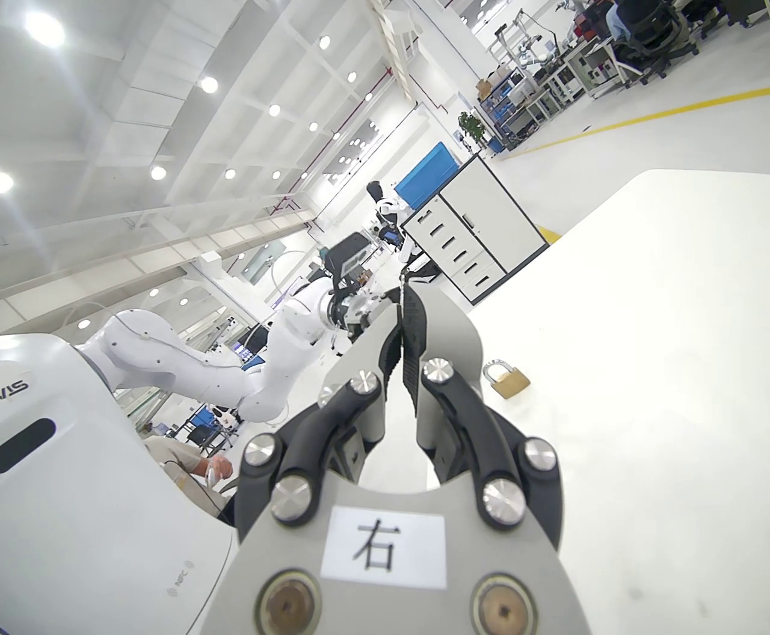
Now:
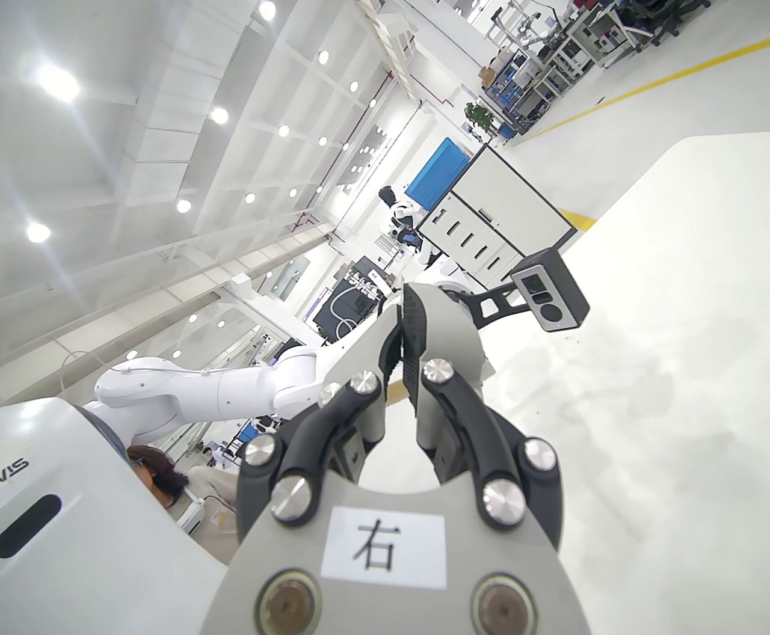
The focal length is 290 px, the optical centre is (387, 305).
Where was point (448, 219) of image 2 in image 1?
[433, 220]
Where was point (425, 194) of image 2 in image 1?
[413, 193]
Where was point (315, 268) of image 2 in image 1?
[291, 255]
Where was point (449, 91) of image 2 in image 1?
[445, 97]
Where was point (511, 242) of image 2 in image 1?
[488, 250]
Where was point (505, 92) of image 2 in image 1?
[498, 107]
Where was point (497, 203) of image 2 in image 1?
[480, 211]
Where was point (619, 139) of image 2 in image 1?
[597, 167]
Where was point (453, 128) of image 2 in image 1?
[445, 135]
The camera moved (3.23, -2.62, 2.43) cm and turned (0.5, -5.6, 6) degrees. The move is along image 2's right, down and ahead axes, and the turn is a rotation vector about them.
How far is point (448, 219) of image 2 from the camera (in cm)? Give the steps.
Same point in image 1: (433, 220)
Lens distortion: small
Without the rotation = (433, 220) rotated by (-0.5, 5.6, -6) degrees = (453, 215)
Disparity in x = 453 - 448 = 5 px, too small to triangulate
Estimated depth: about 196.5 cm
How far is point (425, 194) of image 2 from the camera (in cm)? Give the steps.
Same point in image 1: (413, 193)
Lens distortion: small
Without the rotation = (413, 193) rotated by (-0.5, 5.6, -6) degrees = (430, 191)
Disparity in x = 430 - 425 = 5 px, too small to triangulate
Estimated depth: about 198.7 cm
